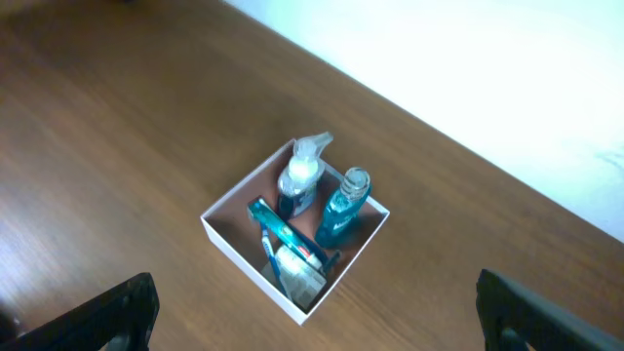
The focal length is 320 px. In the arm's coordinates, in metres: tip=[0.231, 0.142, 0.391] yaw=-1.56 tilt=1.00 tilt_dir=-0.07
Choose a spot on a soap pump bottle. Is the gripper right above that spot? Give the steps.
Soap pump bottle: at (299, 175)
Spot straight below the gripper: below the image
Offset right in the image: about 0.019 m
Offset up in the image: about 0.218 m
Image right, in the arm's axes = (cos(yaw), sin(yaw)) = (cos(-1.56), sin(-1.56)) = (0.011, -1.000)
Image up, in the arm's axes = (-sin(yaw), cos(yaw)) = (1.000, 0.011)
Move = offset right * image right + offset up * image up = 0.019 * (0.011, -1.000) + 0.218 * (1.000, 0.011) = (0.218, -0.017) m
New position = tip + move = (0.231, 0.142) + (0.218, -0.017) = (0.449, 0.125) m
Distance to move = sqrt(0.218^2 + (-0.017)^2) = 0.219 m
Lined up (within 0.02 m)? 0.219 >= 0.02, so no
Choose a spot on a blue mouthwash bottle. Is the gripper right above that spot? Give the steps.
Blue mouthwash bottle: at (347, 200)
Spot straight below the gripper: below the image
Offset right in the image: about 0.081 m
Offset up in the image: about 0.172 m
Image right, in the arm's axes = (cos(yaw), sin(yaw)) = (cos(-1.56), sin(-1.56)) = (0.011, -1.000)
Image up, in the arm's axes = (-sin(yaw), cos(yaw)) = (1.000, 0.011)
Move = offset right * image right + offset up * image up = 0.081 * (0.011, -1.000) + 0.172 * (1.000, 0.011) = (0.173, -0.079) m
New position = tip + move = (0.231, 0.142) + (0.173, -0.079) = (0.404, 0.063) m
Distance to move = sqrt(0.173^2 + (-0.079)^2) = 0.190 m
Lined up (within 0.02 m)? 0.190 >= 0.02, so no
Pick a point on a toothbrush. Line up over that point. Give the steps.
Toothbrush: at (263, 227)
Spot straight below the gripper: below the image
Offset right in the image: about -0.027 m
Offset up in the image: about 0.179 m
Image right, in the arm's axes = (cos(yaw), sin(yaw)) = (cos(-1.56), sin(-1.56)) = (0.011, -1.000)
Image up, in the arm's axes = (-sin(yaw), cos(yaw)) = (1.000, 0.011)
Move = offset right * image right + offset up * image up = -0.027 * (0.011, -1.000) + 0.179 * (1.000, 0.011) = (0.179, 0.029) m
New position = tip + move = (0.231, 0.142) + (0.179, 0.029) = (0.410, 0.171) m
Distance to move = sqrt(0.179^2 + 0.029^2) = 0.181 m
Lined up before the move (within 0.02 m)? 0.181 >= 0.02, so no
